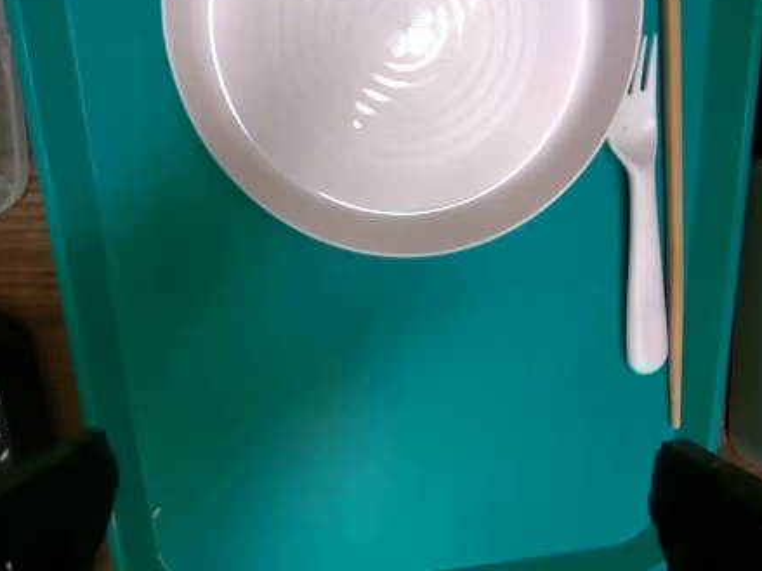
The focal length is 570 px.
To aim at the white fork, where should the TCP go, across and up or down? -> Right 11.1 cm and up 1.1 cm.
Tell me the sideways distance I'd have to cover to line up with the thin wooden stick. -> Right 12.8 cm.
Check the wrist cam and decide if the hand goes up or down to aim at the thin wooden stick. -> Up.
From the fingertips, how would one move along the gripper's axes to arrive at the white plate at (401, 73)? -> Right 0.7 cm, up 3.8 cm and forward 17.6 cm.
Along the approach direction, how far is the white fork past the fingertips? -> 18.0 cm.
camera to the thin wooden stick distance pls -> 25.0 cm.
